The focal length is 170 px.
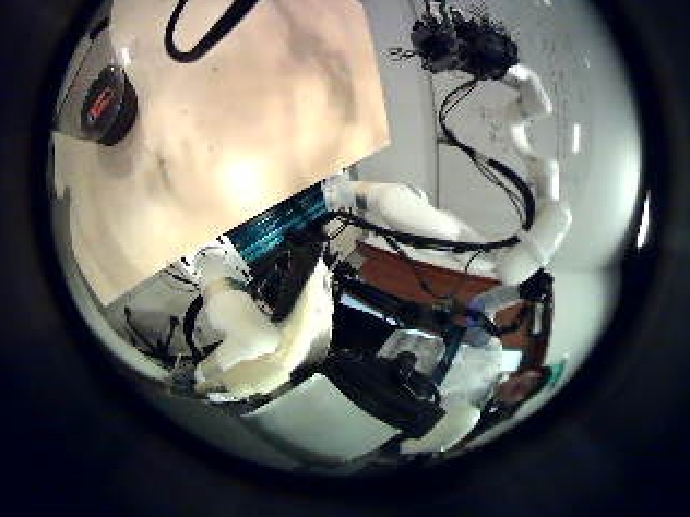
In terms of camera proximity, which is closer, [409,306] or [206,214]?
[206,214]

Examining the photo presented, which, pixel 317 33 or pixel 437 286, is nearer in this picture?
pixel 317 33

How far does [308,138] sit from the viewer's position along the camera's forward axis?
35.4 cm

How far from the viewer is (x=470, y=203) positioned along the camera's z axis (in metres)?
1.02

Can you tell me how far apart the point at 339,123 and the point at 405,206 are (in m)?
0.34

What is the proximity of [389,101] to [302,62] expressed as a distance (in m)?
0.94

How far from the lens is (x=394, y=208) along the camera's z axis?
1.217 ft

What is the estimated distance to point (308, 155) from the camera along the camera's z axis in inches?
15.07

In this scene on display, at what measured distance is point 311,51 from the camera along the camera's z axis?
195mm

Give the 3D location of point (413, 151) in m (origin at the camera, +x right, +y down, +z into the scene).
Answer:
(0.532, -0.742, 0.987)

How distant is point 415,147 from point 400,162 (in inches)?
7.40

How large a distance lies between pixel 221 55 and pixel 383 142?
0.70 meters

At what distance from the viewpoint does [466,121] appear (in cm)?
61.6

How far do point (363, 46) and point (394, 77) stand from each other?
58.2cm

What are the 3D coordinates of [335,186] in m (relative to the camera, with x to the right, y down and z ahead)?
(-0.034, -0.232, 0.512)

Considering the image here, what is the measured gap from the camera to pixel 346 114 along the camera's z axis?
39.6cm

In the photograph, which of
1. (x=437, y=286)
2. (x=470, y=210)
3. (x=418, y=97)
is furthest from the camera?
(x=437, y=286)

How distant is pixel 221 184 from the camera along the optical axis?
270mm

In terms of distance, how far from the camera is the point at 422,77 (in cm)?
53.4

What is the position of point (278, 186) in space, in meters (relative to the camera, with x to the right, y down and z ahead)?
(-0.168, -0.164, 0.366)

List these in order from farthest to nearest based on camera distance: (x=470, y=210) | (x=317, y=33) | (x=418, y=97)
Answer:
1. (x=470, y=210)
2. (x=418, y=97)
3. (x=317, y=33)

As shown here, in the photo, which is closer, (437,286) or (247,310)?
(247,310)

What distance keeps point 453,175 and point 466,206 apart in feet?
0.88
